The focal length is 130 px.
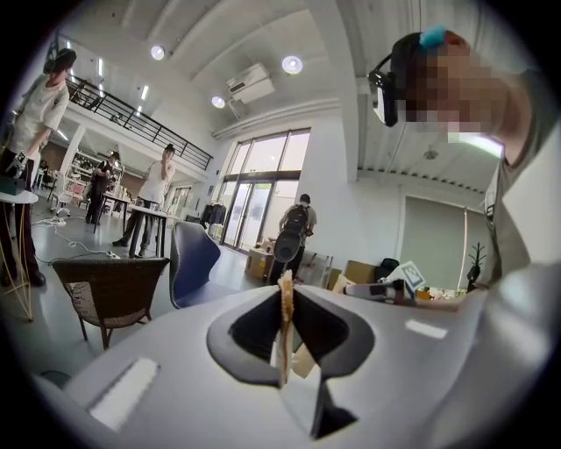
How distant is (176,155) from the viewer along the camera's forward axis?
3.900 meters

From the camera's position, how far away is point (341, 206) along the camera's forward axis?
8.810ft

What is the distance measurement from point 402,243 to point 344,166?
2.068 metres

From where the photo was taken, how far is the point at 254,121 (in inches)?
163.48

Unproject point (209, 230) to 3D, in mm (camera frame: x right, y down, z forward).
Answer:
(-2743, 247, 4508)

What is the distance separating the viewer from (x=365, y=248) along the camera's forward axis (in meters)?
2.349

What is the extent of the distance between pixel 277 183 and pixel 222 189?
98.63 inches

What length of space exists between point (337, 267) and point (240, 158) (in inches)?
203.35

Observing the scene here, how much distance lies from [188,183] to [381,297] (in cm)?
786.0

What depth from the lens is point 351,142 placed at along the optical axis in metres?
1.589

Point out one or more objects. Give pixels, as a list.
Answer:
- pack [284,324]

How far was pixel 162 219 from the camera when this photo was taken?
1.371 m

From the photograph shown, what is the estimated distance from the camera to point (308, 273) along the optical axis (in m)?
2.129

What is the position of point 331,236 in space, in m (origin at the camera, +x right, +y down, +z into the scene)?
(0.985, 0.268, 2.667)

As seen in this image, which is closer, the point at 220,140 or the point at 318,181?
the point at 318,181

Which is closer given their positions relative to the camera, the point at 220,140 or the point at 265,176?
the point at 265,176

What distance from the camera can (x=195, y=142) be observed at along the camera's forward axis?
446.5 centimetres

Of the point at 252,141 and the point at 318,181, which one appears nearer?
the point at 318,181
